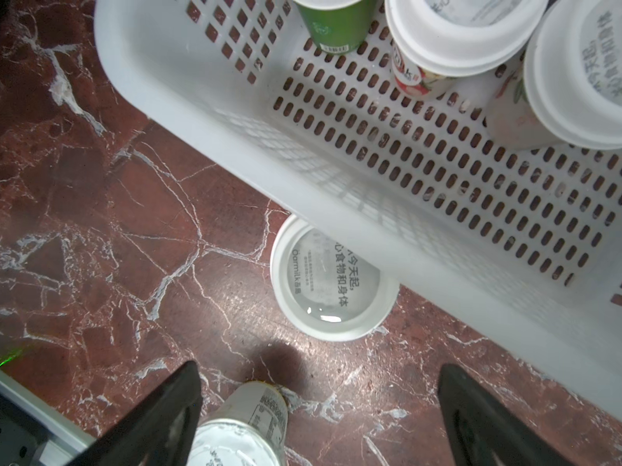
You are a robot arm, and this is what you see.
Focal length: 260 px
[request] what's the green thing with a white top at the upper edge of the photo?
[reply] It's a green cup-shaped container with a white lid.
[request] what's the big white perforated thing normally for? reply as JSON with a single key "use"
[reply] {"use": "holding and carrying loose items"}
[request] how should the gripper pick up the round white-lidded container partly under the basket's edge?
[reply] Grip it gently around the sides and draw it clear of the basket rim before lifting.
[request] whether the spot at pixel <81, 422> is farther from the viewer than the spot at pixel <473, 155>
(Y/N)
[reply] Y
